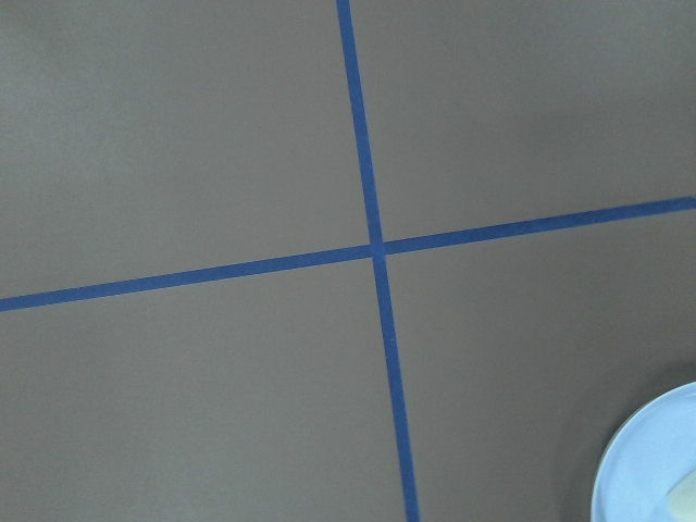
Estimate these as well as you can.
- What is the distance between the camera and the point at <400, 410>?
- roughly 37.8 cm
- What is the distance between the camera and the point at <433, 369>?
- roughly 37.8 cm
- What is the distance between the camera and the point at <679, 99>?
- roughly 37.0 cm
- What is the distance between the camera and the point at <454, 70>?
- roughly 38.1 cm
- What is the distance between the camera and the point at <621, 313>?
- roughly 37.0 cm
- What is the distance between the camera and the point at <338, 34>?
- roughly 38.7 cm
- Let me know the depth of the point at <369, 90>.
- roughly 38.5 cm
